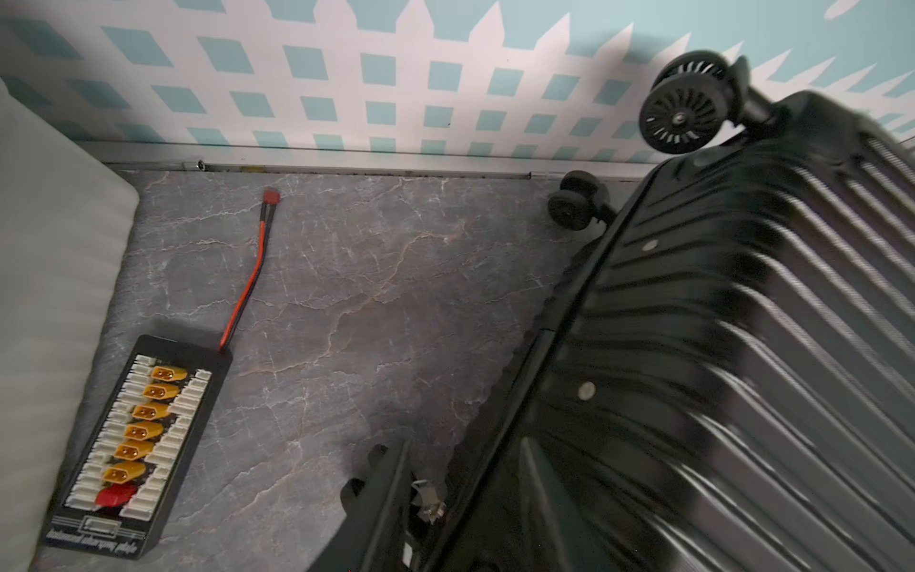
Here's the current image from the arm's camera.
the black wheel at (684, 108) physical width: 5.1 cm
the black wheel at (684, 108) camera range: 21.6 cm
